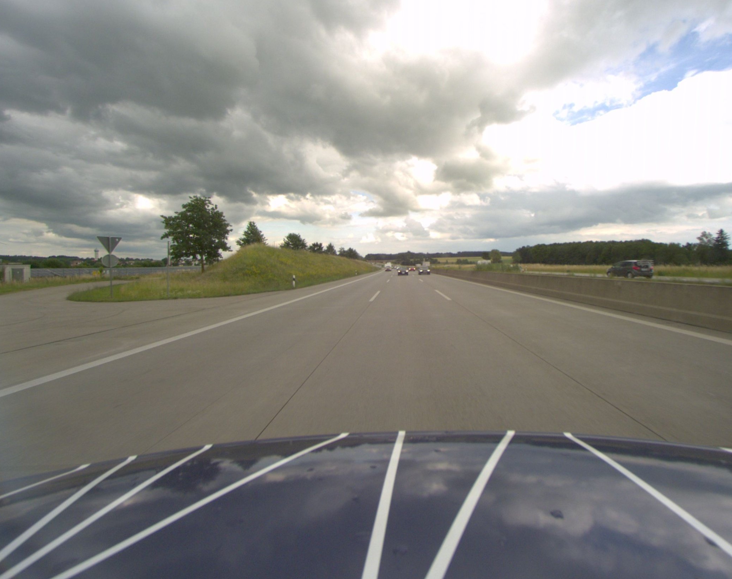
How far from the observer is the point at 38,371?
6554 millimetres

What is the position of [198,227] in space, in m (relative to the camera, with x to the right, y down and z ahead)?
(-20.71, -7.94, 42.92)

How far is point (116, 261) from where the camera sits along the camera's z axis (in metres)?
21.3

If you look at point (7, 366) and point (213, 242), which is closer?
point (7, 366)

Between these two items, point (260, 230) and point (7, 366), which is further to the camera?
point (260, 230)

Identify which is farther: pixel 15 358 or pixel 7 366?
pixel 15 358

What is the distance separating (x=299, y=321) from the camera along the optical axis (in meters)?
10.7

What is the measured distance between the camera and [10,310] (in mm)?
17434

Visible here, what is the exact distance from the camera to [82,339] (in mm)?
9331

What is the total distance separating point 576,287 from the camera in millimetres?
11373

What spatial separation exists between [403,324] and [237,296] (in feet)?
48.9

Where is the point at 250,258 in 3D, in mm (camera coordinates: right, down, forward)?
(-12310, -3473, 36560)

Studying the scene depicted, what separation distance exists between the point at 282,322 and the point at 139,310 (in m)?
8.97

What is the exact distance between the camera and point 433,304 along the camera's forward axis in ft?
42.6

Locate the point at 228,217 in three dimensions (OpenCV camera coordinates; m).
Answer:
(-17.87, -9.57, 44.74)

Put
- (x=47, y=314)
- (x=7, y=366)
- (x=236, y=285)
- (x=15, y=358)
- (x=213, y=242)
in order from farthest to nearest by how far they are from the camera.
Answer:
(x=213, y=242)
(x=236, y=285)
(x=47, y=314)
(x=15, y=358)
(x=7, y=366)

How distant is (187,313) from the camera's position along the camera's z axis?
45.2 feet

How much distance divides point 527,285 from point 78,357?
661 inches

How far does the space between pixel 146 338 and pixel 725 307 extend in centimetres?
1118

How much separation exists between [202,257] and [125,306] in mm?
26126

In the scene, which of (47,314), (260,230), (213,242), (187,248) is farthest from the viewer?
(260,230)

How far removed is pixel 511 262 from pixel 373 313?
1672 cm

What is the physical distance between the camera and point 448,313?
10.6 meters
